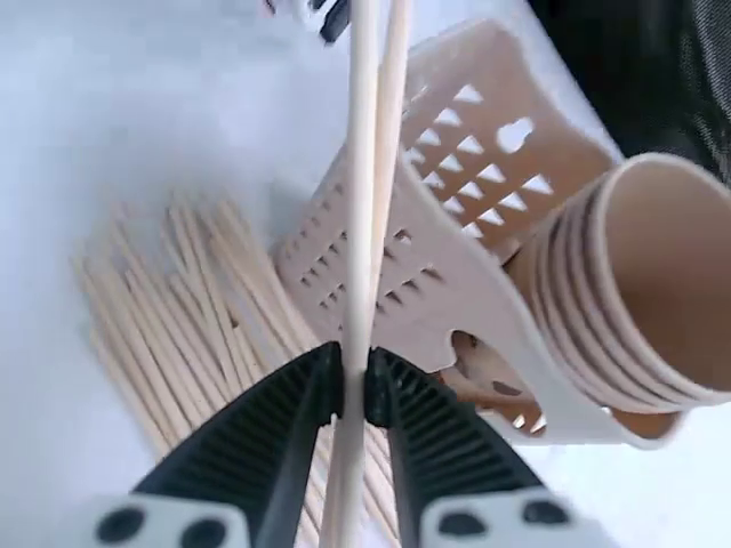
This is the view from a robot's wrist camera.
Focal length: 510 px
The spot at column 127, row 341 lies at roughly 25.5 cm from the camera.
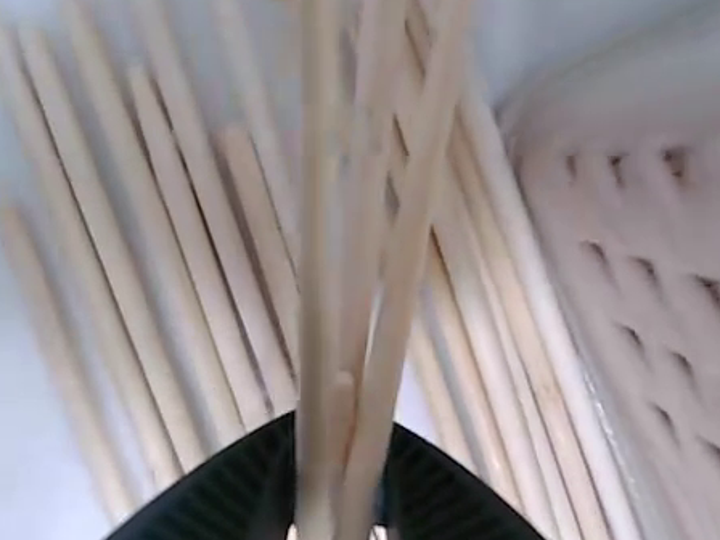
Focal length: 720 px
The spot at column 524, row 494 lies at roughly 15.9 cm from the camera.
